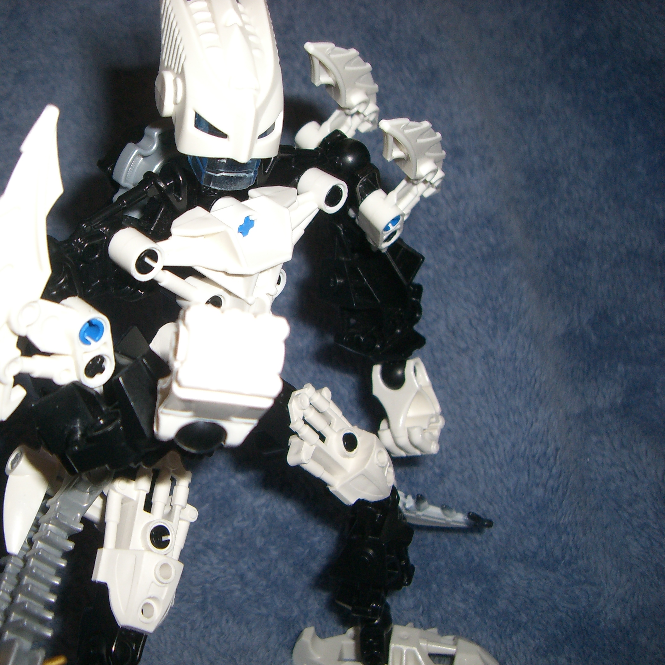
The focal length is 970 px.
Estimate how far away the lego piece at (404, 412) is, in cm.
35.6
